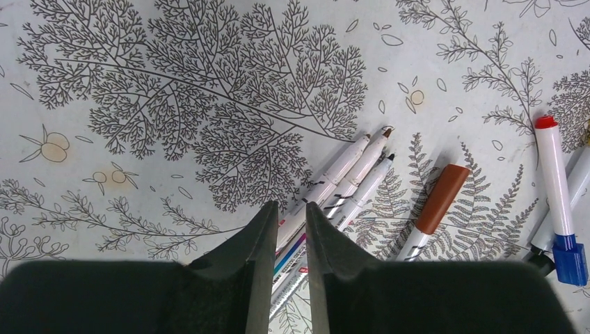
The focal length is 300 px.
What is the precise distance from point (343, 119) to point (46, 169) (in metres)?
0.148

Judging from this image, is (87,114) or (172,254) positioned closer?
(87,114)

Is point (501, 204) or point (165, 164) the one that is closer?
point (165, 164)

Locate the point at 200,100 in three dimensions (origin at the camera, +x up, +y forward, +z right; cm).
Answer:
(3.3, 14.2, -4.6)

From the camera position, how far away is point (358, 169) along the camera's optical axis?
0.158m

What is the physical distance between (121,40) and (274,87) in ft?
0.230

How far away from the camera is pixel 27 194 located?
0.480ft

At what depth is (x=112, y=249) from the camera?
0.161 meters

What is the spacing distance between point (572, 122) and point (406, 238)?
4.53 inches

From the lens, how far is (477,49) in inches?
5.91

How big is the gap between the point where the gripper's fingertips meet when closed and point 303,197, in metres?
0.016

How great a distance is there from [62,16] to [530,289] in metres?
0.173

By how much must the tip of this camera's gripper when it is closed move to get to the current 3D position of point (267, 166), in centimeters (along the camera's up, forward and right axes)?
(2.1, 0.7, -1.2)

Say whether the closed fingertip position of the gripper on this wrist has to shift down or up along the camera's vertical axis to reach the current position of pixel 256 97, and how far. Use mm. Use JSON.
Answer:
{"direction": "up", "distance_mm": 54}

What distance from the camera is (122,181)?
0.150 meters

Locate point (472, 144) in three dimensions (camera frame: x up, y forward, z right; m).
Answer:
(0.014, 0.167, 0.099)

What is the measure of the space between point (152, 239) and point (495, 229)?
206 mm

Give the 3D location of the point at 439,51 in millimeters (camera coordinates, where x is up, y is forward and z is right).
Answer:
(59, 148, 71)

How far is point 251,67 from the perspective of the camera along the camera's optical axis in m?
0.140

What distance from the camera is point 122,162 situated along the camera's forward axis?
0.482 feet

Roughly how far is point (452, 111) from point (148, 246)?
18.0cm

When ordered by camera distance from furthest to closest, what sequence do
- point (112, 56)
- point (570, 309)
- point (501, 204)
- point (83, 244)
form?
point (570, 309) → point (501, 204) → point (83, 244) → point (112, 56)

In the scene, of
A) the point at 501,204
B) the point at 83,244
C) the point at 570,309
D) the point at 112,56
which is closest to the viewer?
the point at 112,56

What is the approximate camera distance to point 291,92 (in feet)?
0.480

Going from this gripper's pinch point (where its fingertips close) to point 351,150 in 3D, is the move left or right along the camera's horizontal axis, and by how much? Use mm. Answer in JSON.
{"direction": "right", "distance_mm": 31}

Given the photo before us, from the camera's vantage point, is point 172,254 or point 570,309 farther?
point 570,309

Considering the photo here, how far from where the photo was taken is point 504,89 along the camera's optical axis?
0.521 feet
